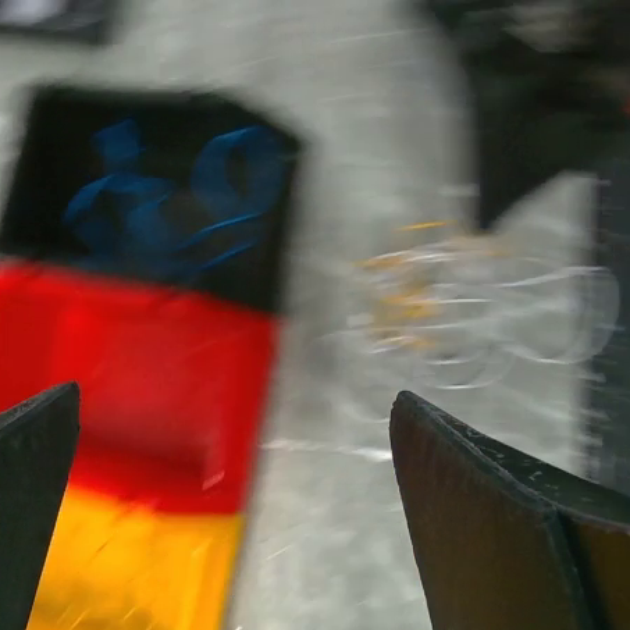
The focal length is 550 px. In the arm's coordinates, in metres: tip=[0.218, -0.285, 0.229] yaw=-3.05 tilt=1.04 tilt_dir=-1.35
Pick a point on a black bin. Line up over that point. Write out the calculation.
Black bin: pixel (166, 188)
Spot straight below the gripper: (321, 411)
Gap right in the picture ≈ -0.110 m
Gap up in the picture ≈ 0.159 m
Picture right, in the arm's axes = (cos(yaw), sin(yaw)) = (cos(-3.05), sin(-3.05)) = (-0.996, -0.091)
Picture up, in the arm's axes = (-sin(yaw), cos(yaw)) = (0.091, -0.996)
Move = gap right × picture right + gap up × picture up = -0.110 × (-0.996, -0.091) + 0.159 × (0.091, -0.996) = (0.124, -0.148) m
Goal = tip + move = (0.218, -0.285) + (0.124, -0.148) = (0.342, -0.433) m
Length of the move = √(0.124² + (-0.148)²) = 0.193 m
Lined up already (within 0.02 m)? 0.193 ≥ 0.02, so no
